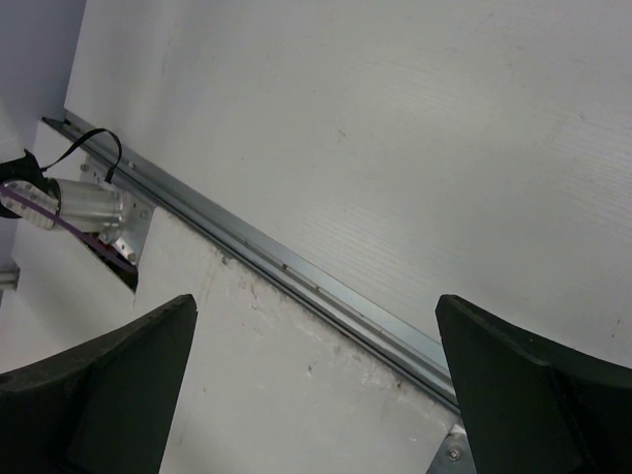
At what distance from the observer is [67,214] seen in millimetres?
496

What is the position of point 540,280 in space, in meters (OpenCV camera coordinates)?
(0.146, 0.029, 0.261)

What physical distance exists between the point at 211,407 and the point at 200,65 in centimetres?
38.7

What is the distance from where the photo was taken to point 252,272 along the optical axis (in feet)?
1.337

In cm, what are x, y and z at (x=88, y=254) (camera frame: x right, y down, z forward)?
(-34.2, 2.6, 61.1)

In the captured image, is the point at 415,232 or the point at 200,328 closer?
the point at 415,232

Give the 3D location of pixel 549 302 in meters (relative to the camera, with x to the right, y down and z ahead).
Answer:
(0.150, 0.042, 0.257)

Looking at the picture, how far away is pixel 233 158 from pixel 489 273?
283 millimetres

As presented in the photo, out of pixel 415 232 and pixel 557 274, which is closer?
pixel 557 274

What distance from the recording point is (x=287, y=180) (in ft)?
1.282

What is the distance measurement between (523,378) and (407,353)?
0.236 meters

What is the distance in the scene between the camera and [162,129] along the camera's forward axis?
20.25 inches

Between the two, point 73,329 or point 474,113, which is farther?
point 73,329

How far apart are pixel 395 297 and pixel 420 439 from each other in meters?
0.107

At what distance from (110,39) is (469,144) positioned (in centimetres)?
56.3

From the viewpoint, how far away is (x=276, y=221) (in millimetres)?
398

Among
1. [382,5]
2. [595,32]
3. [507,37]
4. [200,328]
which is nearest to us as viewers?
[595,32]

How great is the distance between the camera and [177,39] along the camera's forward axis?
503 mm

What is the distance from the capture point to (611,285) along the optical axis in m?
0.238

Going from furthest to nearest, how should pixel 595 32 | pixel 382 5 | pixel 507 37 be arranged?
pixel 382 5
pixel 507 37
pixel 595 32

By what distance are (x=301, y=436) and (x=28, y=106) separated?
705mm

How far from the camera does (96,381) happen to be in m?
0.084

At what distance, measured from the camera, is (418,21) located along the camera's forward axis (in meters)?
0.316
